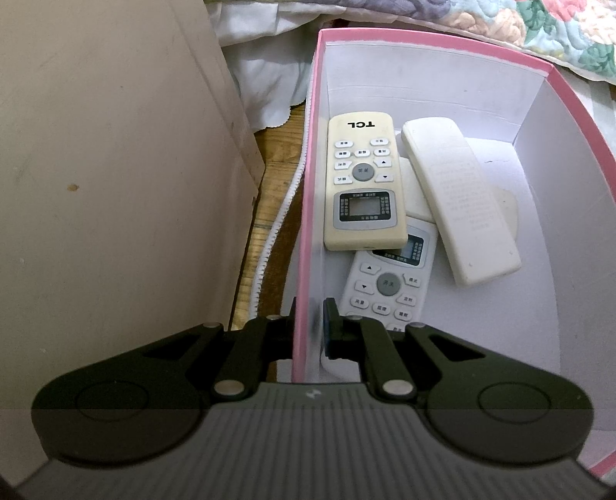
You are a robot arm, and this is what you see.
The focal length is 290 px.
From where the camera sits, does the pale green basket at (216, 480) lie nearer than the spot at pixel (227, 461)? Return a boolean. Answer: pale green basket not visible
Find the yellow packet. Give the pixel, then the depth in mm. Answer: yellow packet not visible
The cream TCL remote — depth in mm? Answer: 194
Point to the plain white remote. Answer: (457, 200)
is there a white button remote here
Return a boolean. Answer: true
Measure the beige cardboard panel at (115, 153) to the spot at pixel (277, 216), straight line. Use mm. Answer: 161
